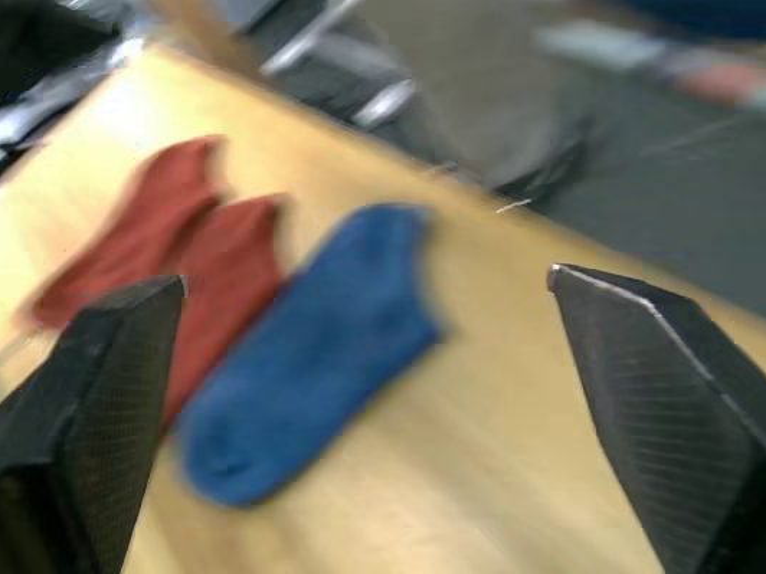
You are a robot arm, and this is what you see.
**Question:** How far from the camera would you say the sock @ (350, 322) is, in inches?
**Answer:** Close to 11.1 inches.

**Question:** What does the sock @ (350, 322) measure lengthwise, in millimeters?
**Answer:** I'd put the sock @ (350, 322) at 154 millimeters.

